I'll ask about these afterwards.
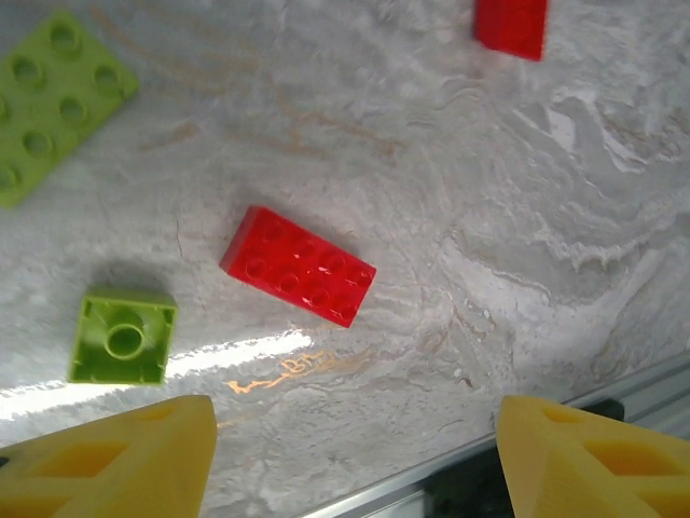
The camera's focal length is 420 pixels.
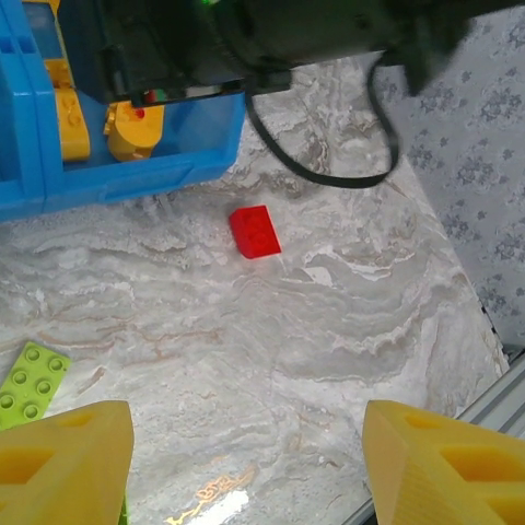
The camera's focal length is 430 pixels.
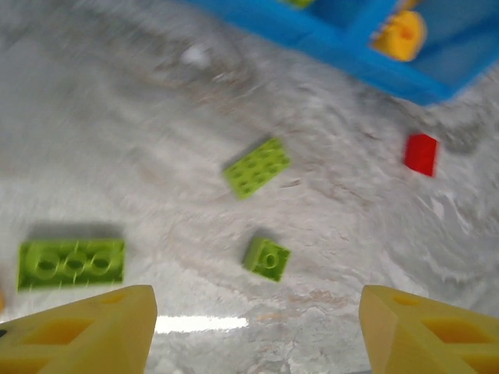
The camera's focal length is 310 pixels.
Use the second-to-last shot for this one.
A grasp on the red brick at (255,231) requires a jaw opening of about 38 mm.
